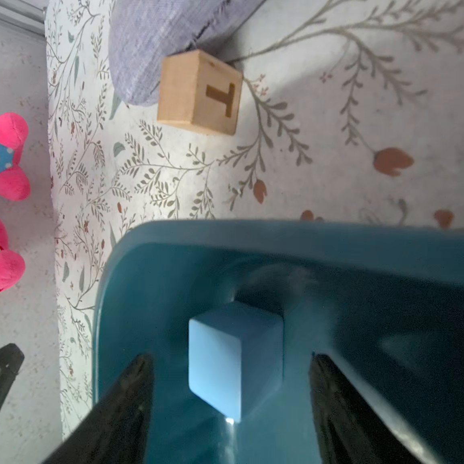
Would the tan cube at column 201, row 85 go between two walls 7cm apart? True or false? true
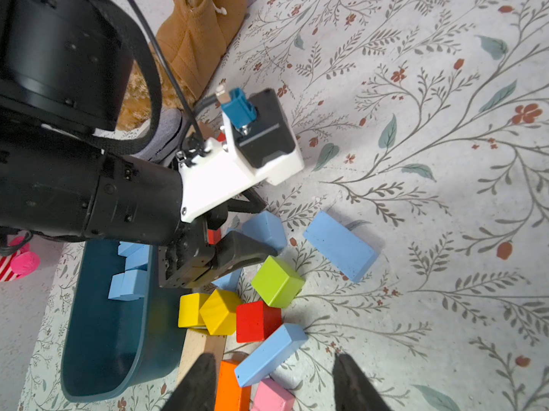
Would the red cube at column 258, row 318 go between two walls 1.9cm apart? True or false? false
